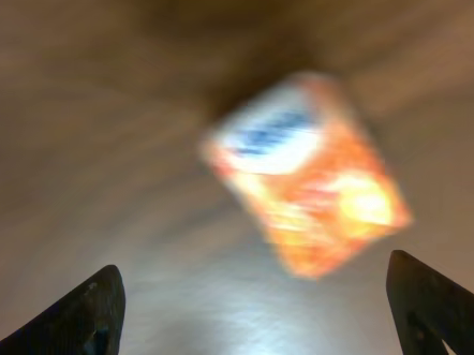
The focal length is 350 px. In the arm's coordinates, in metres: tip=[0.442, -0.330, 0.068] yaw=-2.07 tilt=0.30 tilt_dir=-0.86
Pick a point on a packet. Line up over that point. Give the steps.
Packet: pixel (307, 173)
Going straight down, the gripper lands at: (227, 209)
Error right in the image ≈ 0.030 m
Error up in the image ≈ 0.023 m
Image right, in the arm's axes = (cos(yaw), sin(yaw)) = (cos(-2.07), sin(-2.07)) = (-0.479, -0.878)
Image up, in the arm's axes = (-sin(yaw), cos(yaw)) = (0.878, -0.479)
Move = error right · image right + error up · image up = 0.030 · (-0.479, -0.878) + 0.023 · (0.878, -0.479) = (0.006, -0.037) m
New position = tip + move = (0.442, -0.330) + (0.006, -0.037) = (0.448, -0.367) m
Length of the move = √(0.006² + (-0.037)²) = 0.037 m
Lined up already (within 0.02 m)? 0.037 ≥ 0.02, so no
